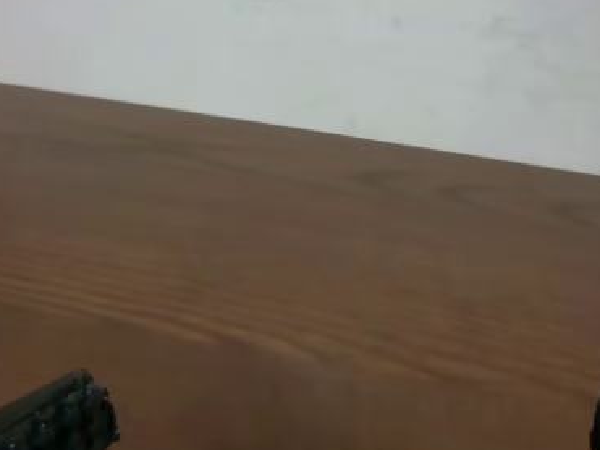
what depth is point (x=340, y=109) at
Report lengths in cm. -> roughly 60 cm
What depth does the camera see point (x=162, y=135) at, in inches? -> roughly 23 in
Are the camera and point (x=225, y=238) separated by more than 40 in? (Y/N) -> N
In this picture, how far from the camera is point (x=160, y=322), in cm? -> roughly 34 cm
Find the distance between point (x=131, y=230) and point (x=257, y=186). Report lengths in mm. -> roughly 124 mm
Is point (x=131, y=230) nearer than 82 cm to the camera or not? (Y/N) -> Y
